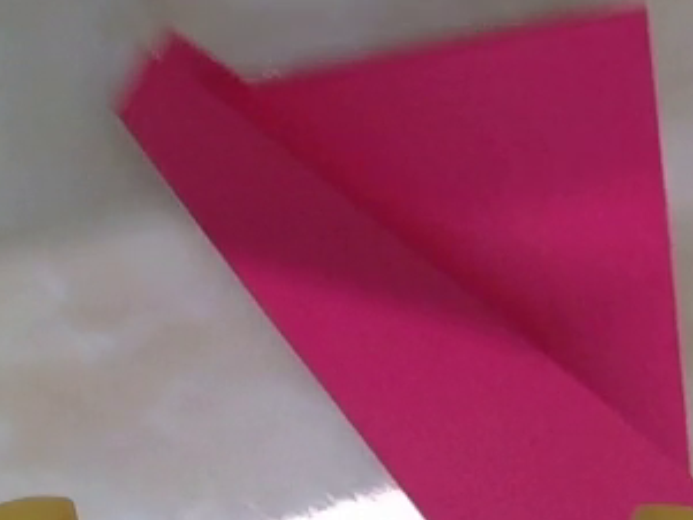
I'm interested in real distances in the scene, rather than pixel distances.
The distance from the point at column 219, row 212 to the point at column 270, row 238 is 0.008 m.
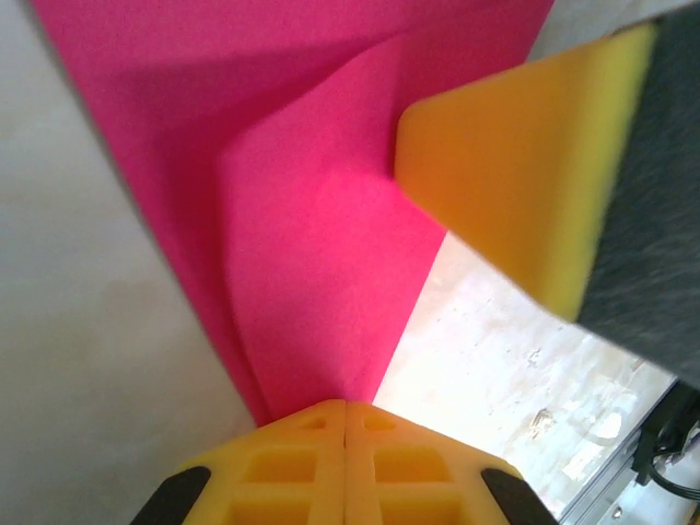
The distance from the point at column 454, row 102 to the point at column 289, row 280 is 0.039 m.
